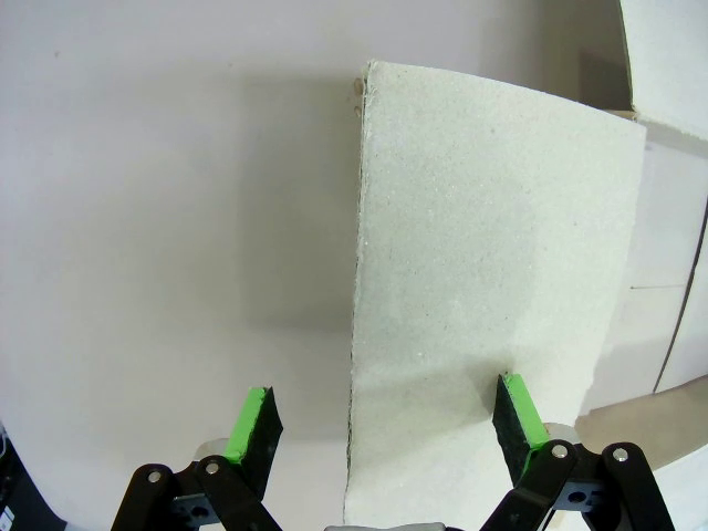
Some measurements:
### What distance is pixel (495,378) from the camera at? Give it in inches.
5.3 inches.

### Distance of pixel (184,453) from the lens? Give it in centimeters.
28.4 centimeters.

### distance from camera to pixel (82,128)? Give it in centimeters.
19.6 centimeters.

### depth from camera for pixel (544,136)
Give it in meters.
0.109 meters.

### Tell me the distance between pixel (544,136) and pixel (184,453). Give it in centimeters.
32.4 centimeters.

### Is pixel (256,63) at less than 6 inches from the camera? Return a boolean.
False

